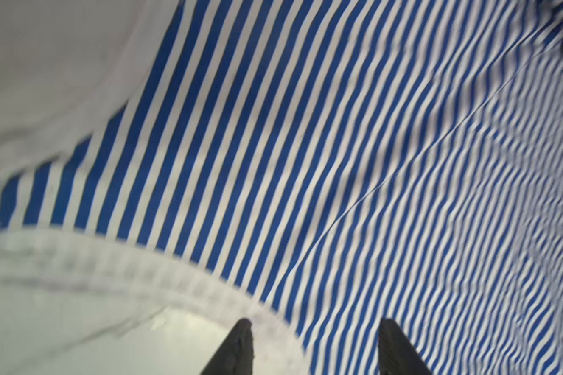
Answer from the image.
Up/down to aim the gripper at the striped cloth at (364, 146) (camera frame): Up.
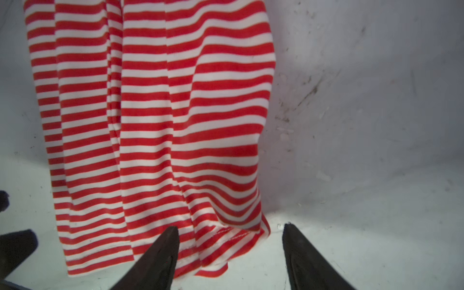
Up/down to aim the gripper at the striped cloth at (153, 75) (camera frame): Up.
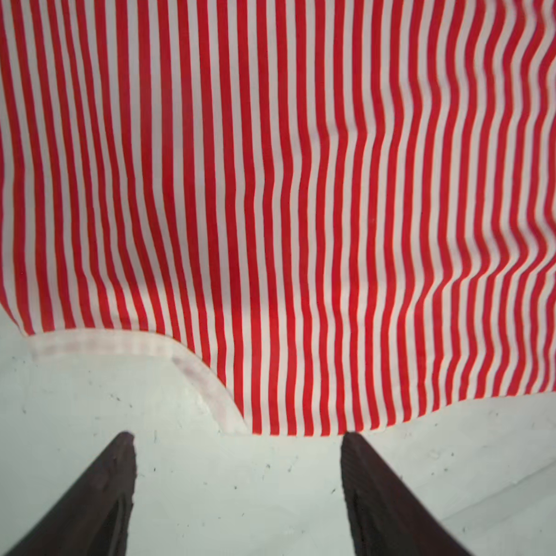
Up/down to aim the gripper at the striped cloth at (377, 195) (camera frame): Up.
